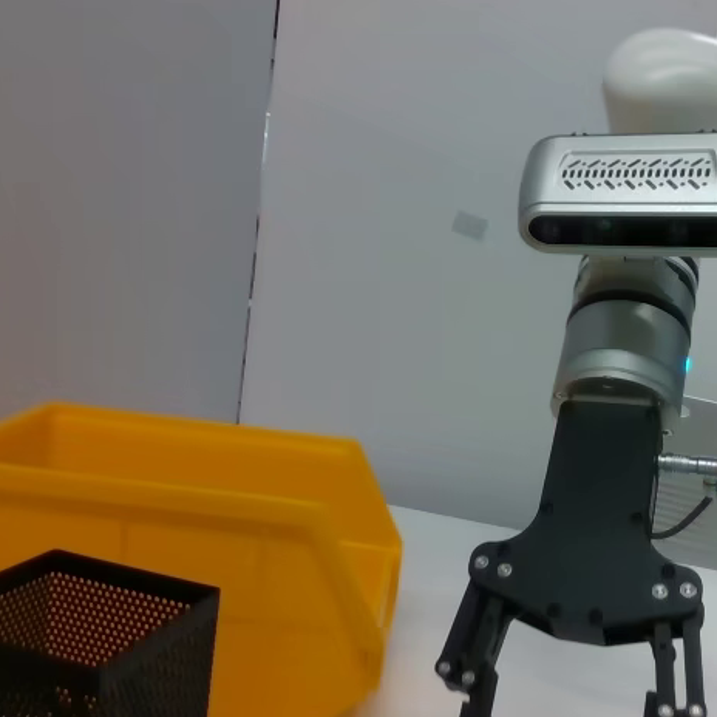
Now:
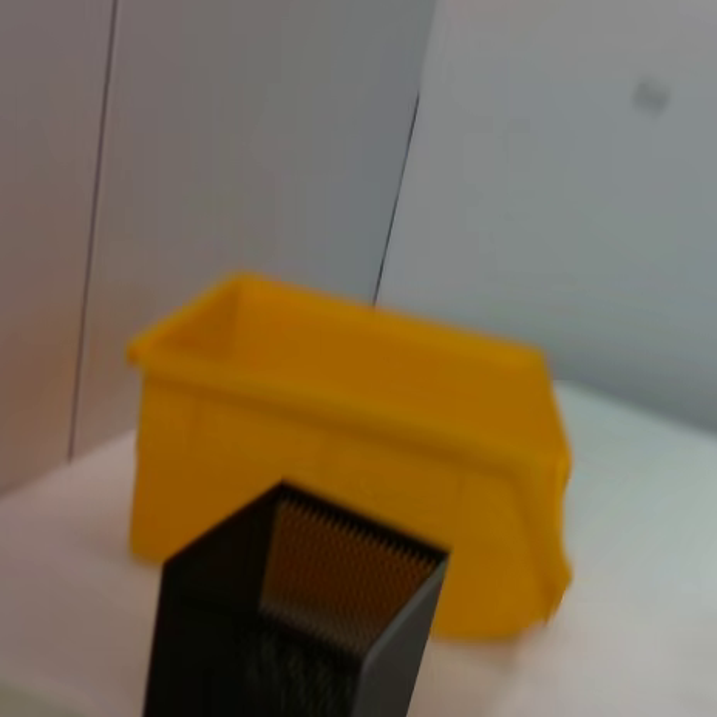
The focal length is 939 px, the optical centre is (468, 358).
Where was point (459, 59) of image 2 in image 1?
[291, 216]
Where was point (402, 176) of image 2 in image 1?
[248, 329]
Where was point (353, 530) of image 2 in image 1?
[126, 589]
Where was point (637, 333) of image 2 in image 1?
[493, 452]
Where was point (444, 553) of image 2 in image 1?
[208, 592]
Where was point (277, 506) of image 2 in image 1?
[48, 576]
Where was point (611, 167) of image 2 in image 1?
[444, 298]
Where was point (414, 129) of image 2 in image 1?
[256, 283]
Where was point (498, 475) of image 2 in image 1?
[296, 539]
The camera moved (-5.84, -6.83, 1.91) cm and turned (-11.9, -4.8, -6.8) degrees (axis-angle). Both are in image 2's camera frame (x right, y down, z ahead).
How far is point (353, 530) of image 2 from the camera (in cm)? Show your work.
In image 1: (126, 589)
Lens distortion: small
Corrected for the turn = (126, 589) rotated by (11.9, 4.8, 6.8) degrees = (207, 351)
Shift in y = 351 − 530 = -179 px
Pixels from centre = 351 − 358 = -7 px
Depth = (focal length × move down − pixels from centre × move ahead) / shift = (939 × (-6.83) − (-7) × 1.91) / (-179) = (-6413.37 − (-13.37)) / (-179) = -6400 / (-179) = 35.8 cm
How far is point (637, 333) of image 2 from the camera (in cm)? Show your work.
In image 1: (493, 452)
Lens distortion: small
Corrected for the turn = (493, 452) rotated by (11.9, 4.8, 6.8) degrees = (572, 264)
Shift in y = 264 − 333 = -69 px
Pixels from centre = 264 − 358 = -94 px
Depth = (focal length × move down − pixels from centre × move ahead) / shift = (939 × (-6.83) − (-94) × 1.91) / (-69) = (-6413.37 − (-179.54)) / (-69) = -6233.83 / (-69) = 90.3 cm
